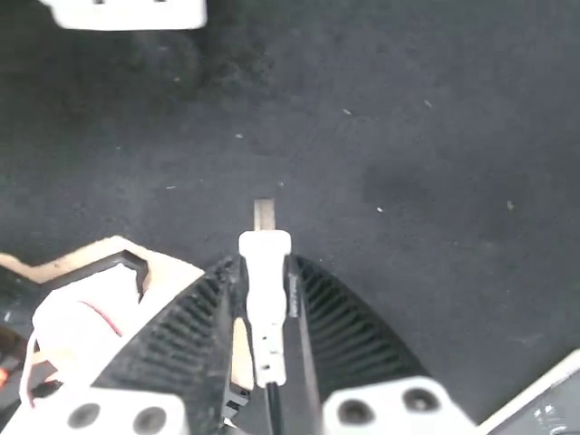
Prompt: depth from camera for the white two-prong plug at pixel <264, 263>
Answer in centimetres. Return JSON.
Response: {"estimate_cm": 12.8}

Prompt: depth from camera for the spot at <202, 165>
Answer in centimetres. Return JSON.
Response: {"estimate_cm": 18.4}

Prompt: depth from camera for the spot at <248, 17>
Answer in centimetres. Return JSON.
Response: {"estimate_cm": 15.6}

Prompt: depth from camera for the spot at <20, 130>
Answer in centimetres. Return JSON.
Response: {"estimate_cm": 17.9}

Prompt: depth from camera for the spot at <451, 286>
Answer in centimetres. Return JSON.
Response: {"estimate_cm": 20.8}

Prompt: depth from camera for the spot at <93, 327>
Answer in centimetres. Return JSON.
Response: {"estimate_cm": 22.0}

